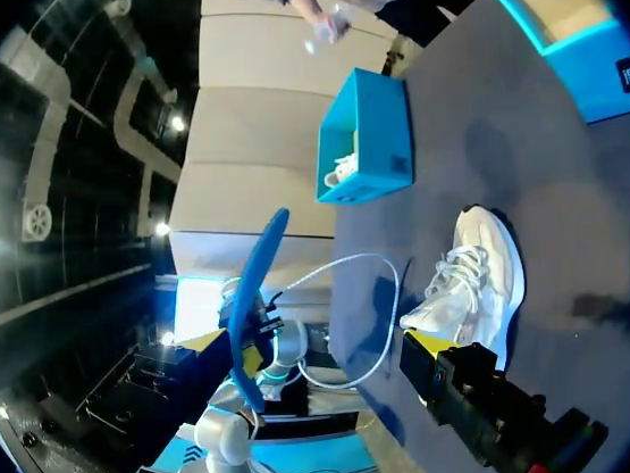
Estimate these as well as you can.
How far back from the lens is the insole located at (244, 295) (feet)? Reply in plain English.
Answer: 0.7 feet, roughly.
Distance of the shoe located at (471, 280) from the lens (feet)? Reply in plain English.
Answer: Close to 0.8 feet.
what's the real distance the insole located at (244, 295) to the shoe located at (471, 280)
(Unit: feet) Reply in plain English.
Answer: Close to 0.8 feet.
